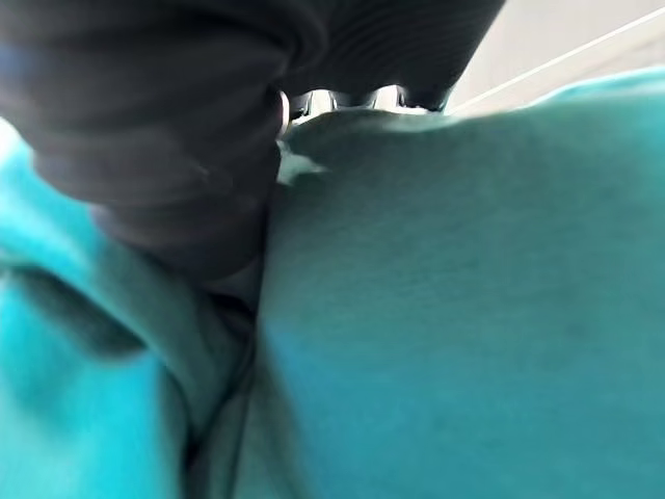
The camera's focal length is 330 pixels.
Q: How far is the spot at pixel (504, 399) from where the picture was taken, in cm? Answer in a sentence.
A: The spot at pixel (504, 399) sits 6.9 cm from the camera.
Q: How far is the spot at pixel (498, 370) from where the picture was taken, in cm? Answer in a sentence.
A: Relative to the camera, the spot at pixel (498, 370) sits at a depth of 7.1 cm.
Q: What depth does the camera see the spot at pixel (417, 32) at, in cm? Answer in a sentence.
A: Measured from the camera, the spot at pixel (417, 32) is 7.9 cm away.
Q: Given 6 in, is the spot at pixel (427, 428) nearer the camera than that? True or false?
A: true
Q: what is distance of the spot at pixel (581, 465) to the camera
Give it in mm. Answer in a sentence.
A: The camera sees the spot at pixel (581, 465) at a depth of 62 mm.
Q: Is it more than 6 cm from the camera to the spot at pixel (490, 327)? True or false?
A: true
